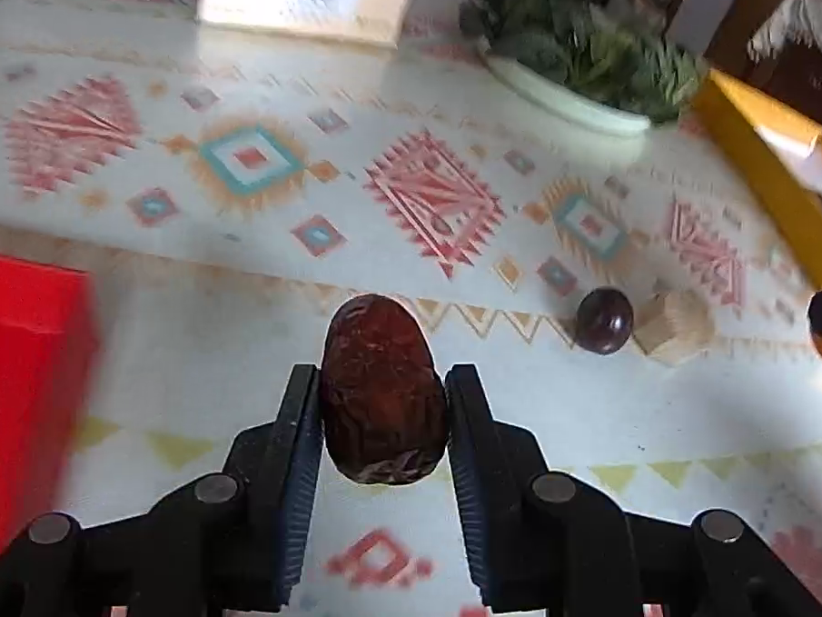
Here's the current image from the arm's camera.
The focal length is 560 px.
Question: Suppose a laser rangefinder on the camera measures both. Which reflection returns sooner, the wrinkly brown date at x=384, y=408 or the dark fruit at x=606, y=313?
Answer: the wrinkly brown date

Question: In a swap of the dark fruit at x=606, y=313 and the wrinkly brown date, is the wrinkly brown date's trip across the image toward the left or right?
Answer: right

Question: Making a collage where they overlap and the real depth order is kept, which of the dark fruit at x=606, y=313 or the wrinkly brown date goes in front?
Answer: the wrinkly brown date

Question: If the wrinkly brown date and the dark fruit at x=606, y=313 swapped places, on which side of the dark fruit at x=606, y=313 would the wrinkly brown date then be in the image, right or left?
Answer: right

